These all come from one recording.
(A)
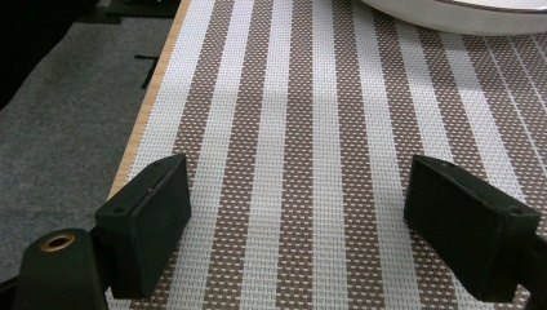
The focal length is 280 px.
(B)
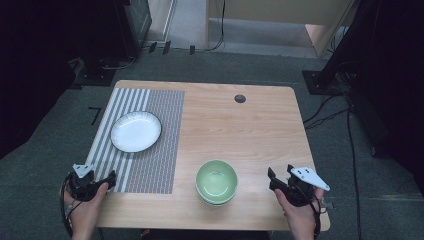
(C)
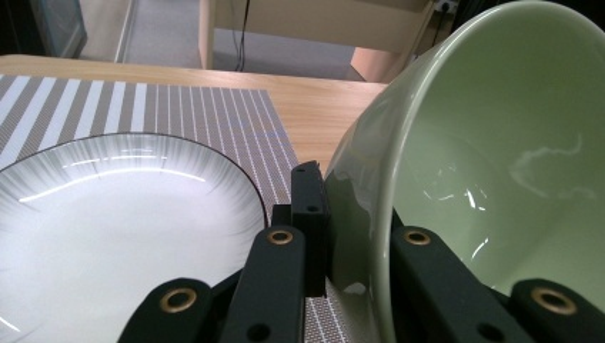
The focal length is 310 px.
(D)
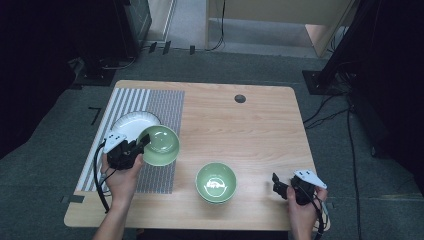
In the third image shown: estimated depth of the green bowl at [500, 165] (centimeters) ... 16
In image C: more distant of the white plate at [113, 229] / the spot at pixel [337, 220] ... white plate at [113, 229]
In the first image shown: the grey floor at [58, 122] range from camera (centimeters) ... 91
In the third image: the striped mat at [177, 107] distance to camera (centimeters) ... 35
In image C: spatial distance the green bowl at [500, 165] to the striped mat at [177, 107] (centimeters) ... 32
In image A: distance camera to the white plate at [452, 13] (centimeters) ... 11
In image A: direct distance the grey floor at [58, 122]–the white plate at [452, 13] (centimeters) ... 111
